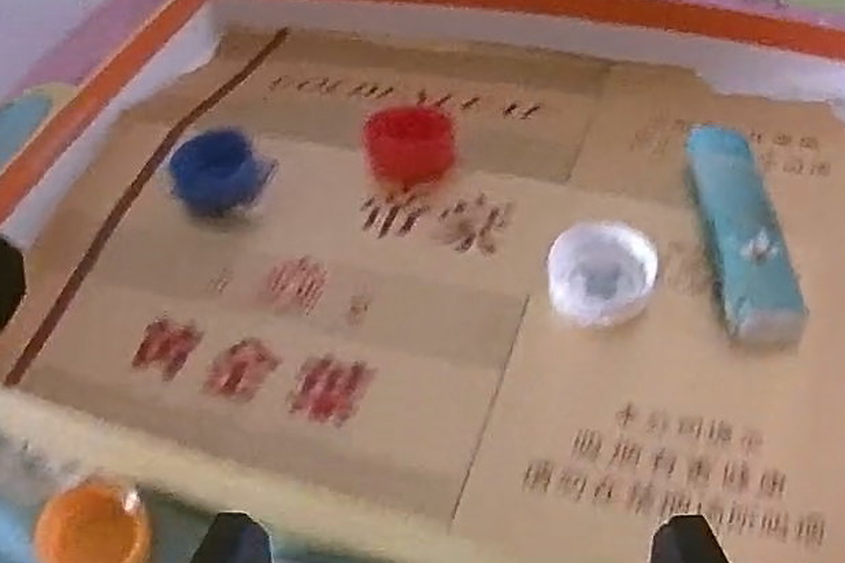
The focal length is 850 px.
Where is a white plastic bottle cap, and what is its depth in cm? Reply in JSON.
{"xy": [600, 267], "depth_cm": 23.8}
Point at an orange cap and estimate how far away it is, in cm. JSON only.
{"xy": [89, 533], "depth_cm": 19.7}
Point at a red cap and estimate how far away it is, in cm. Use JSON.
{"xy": [410, 137], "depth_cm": 28.5}
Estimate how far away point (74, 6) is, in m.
0.41
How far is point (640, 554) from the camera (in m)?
0.19
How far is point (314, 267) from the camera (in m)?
0.26
